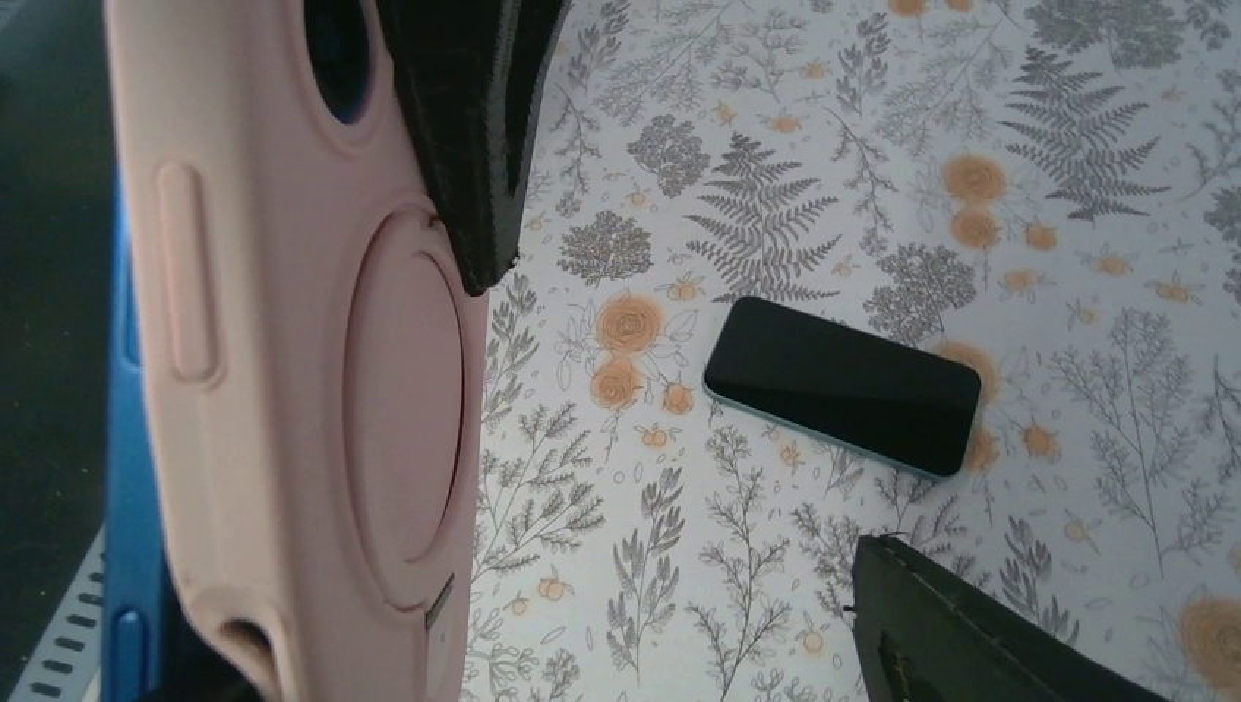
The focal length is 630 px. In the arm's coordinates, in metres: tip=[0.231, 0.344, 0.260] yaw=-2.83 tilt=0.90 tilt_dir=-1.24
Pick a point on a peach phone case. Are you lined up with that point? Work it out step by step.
Peach phone case: pixel (312, 321)
Going straight down, the gripper lands at: (655, 638)
Error right in the image ≈ -0.028 m
Error up in the image ≈ 0.016 m
Image right, in the arm's axes = (cos(yaw), sin(yaw)) = (cos(-2.83), sin(-2.83)) = (-0.952, -0.307)
Image up, in the arm's axes = (-sin(yaw), cos(yaw)) = (0.307, -0.952)
Move = error right × image right + error up × image up = -0.028 × (-0.952, -0.307) + 0.016 × (0.307, -0.952) = (0.032, -0.007) m
Goal = tip + move = (0.231, 0.344) + (0.032, -0.007) = (0.263, 0.337) m
Length of the move = √(0.032² + (-0.007)²) = 0.033 m
Lined up (within 0.02 m)? 0.033 ≥ 0.02, so no
